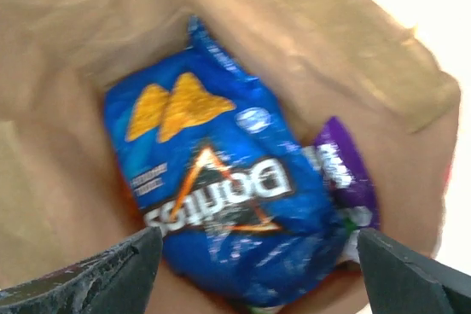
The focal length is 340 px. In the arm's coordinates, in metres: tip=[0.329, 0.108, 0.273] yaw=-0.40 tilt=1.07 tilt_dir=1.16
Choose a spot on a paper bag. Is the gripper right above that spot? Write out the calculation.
Paper bag: pixel (317, 41)
Spot straight below the gripper: (257, 239)
Error right in the image ≈ 0.038 m
Error up in the image ≈ 0.126 m
Image right, in the arm's axes = (cos(yaw), sin(yaw)) = (cos(-0.40), sin(-0.40)) = (0.921, -0.389)
Image up, in the arm's axes = (-sin(yaw), cos(yaw)) = (0.389, 0.921)
Move = error right × image right + error up × image up = 0.038 × (0.921, -0.389) + 0.126 × (0.389, 0.921) = (0.084, 0.101) m
Goal = tip + move = (0.329, 0.108) + (0.084, 0.101) = (0.413, 0.209) m
Distance to move = √(0.084² + 0.101²) = 0.131 m
Lined up (within 0.02 m)? 0.131 ≥ 0.02, so no
